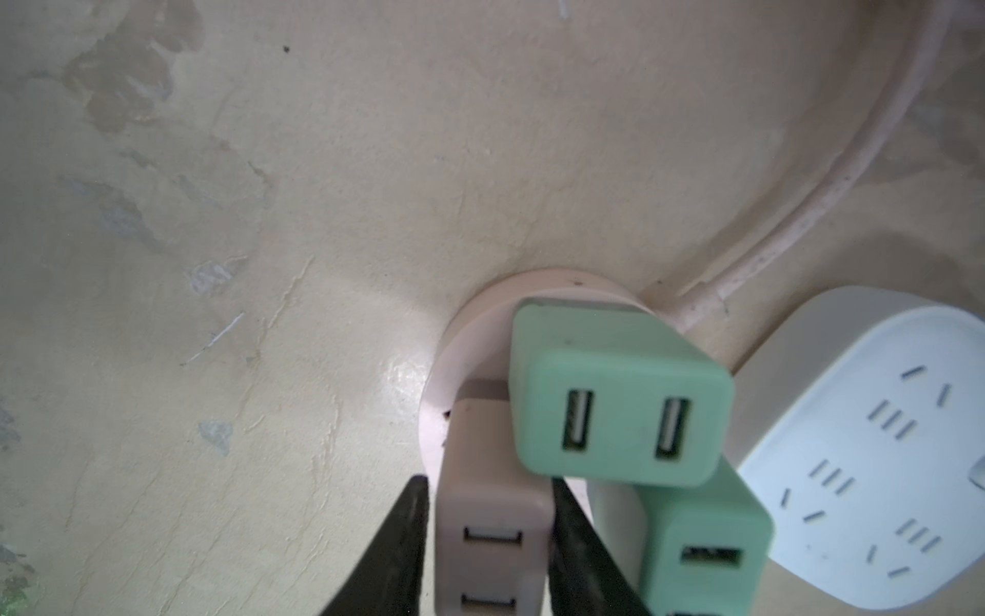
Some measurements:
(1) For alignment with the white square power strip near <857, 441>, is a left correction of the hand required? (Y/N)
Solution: N.
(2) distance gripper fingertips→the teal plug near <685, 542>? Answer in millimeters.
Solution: 48 millimeters.
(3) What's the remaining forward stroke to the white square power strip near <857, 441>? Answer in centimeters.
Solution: 2 centimeters.
